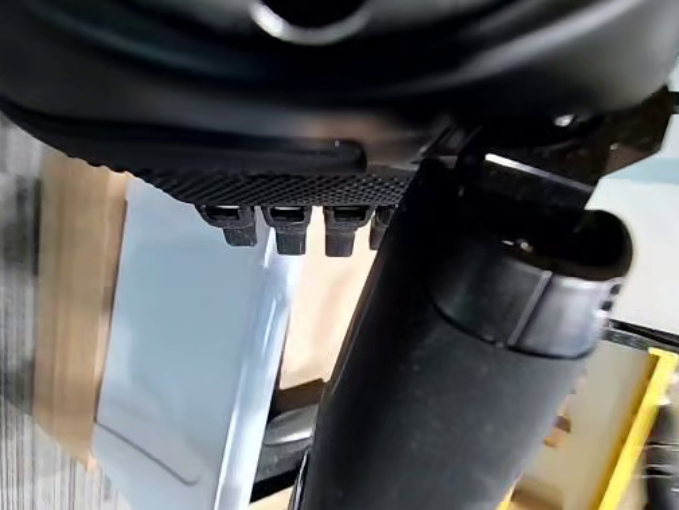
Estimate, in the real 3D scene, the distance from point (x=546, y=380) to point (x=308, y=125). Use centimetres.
5.3 centimetres
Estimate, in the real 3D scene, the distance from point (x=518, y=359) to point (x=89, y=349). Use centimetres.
60.7 centimetres
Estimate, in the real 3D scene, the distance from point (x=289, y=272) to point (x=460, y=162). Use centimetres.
29.4 centimetres
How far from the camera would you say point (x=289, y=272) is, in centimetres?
34.7 centimetres
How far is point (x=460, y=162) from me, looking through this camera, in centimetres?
6.0 centimetres
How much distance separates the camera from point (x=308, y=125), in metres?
0.060 metres
